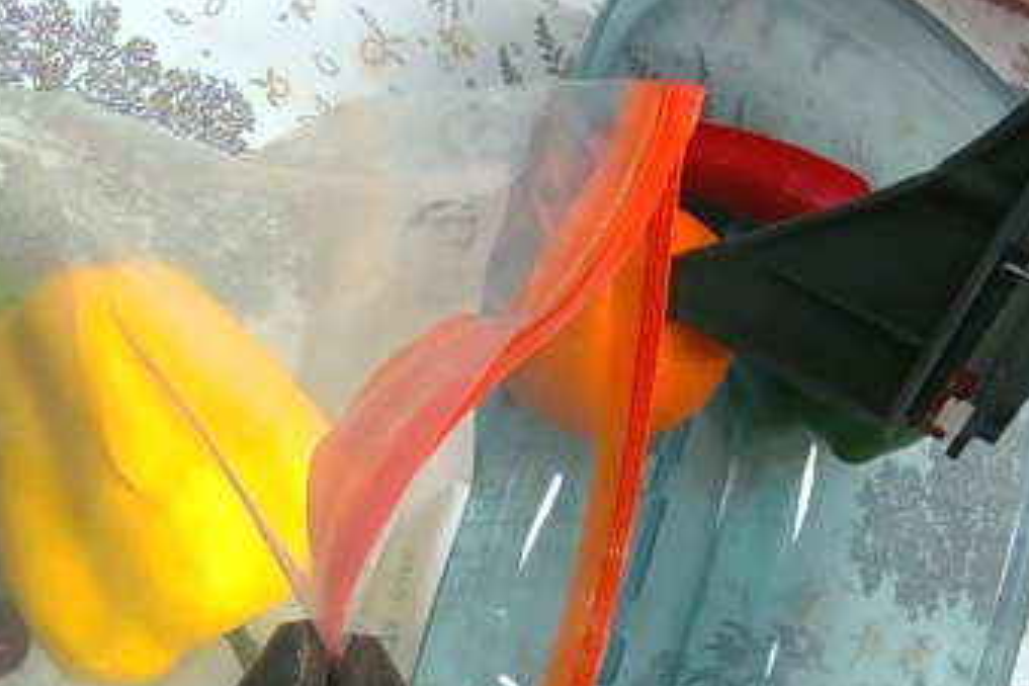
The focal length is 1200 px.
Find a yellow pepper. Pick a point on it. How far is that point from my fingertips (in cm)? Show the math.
Where the fingertips would meet: pixel (329, 659), depth ≈ 14.9 cm
Yellow pepper: pixel (132, 414), depth ≈ 24.1 cm
Forward = object depth − fingertip depth = 24.1 − 14.9 = 9.2 cm
Right of the fingertips ≈ -4.1 cm
Down from the fingertips ≈ -3.8 cm
Distance = √(forward² + right² + down²) = √(9.2² + (-4.1)² + (-3.8)²) = 10.8 cm
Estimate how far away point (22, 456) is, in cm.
25.0
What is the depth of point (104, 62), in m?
0.33
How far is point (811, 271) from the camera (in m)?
0.31
